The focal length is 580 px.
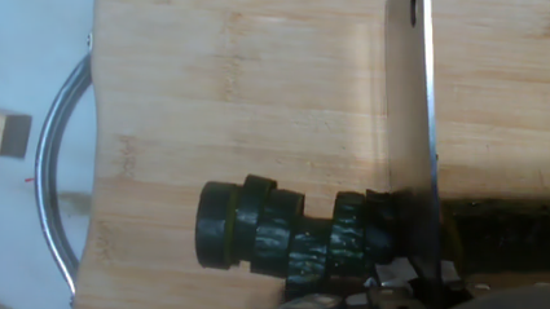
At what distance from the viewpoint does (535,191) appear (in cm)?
25.2

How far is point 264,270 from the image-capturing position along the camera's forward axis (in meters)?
0.238

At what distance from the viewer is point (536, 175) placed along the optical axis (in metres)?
0.252

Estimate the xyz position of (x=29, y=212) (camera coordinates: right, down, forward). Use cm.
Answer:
(-12.0, 2.8, 29.8)

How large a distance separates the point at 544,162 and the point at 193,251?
0.531 ft

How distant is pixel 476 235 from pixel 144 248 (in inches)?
5.80

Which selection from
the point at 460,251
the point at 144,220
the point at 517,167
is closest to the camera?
the point at 460,251

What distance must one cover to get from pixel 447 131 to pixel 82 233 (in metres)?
0.181

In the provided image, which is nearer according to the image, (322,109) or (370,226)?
(370,226)

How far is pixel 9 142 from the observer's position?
11.11 inches

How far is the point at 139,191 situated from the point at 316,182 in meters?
0.081

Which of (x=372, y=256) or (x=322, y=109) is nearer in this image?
(x=372, y=256)

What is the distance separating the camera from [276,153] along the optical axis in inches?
10.41

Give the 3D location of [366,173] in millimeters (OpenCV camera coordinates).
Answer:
(41, 9, 260)

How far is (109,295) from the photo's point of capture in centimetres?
27.7

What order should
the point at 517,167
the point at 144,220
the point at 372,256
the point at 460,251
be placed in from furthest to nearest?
the point at 144,220, the point at 517,167, the point at 460,251, the point at 372,256

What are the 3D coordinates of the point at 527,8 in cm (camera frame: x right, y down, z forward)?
(11.0, -6.4, 24.8)

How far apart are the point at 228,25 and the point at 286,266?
11.0cm

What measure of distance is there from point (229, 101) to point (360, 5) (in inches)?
2.84

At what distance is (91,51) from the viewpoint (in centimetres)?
27.3

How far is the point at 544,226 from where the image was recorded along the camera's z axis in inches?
8.94

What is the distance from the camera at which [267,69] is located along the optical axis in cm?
26.2

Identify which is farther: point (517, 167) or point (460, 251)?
point (517, 167)
